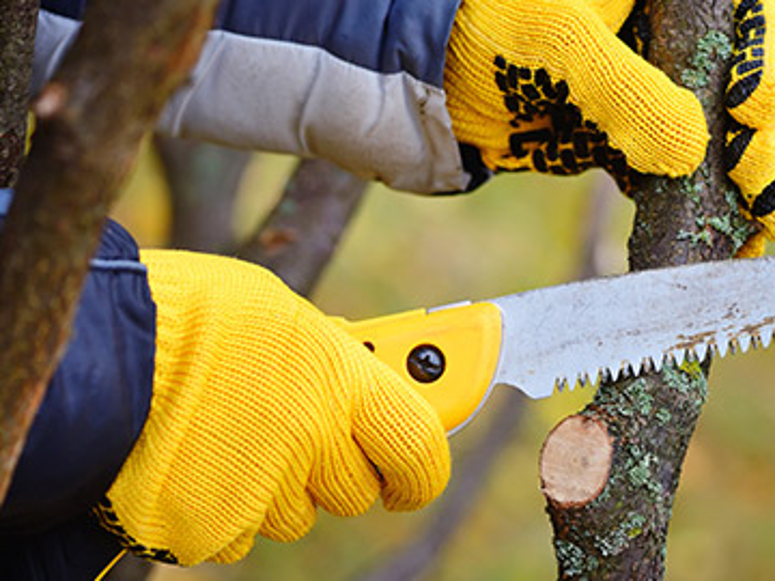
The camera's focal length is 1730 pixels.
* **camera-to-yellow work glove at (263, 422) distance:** 604 millimeters.
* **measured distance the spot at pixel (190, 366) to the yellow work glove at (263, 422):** 33 millimeters.
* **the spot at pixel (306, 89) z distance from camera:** 723 millimeters.
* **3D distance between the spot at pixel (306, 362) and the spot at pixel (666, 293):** 139 millimeters.
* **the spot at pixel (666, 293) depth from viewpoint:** 652 millimeters.
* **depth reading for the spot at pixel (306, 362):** 611 millimeters.
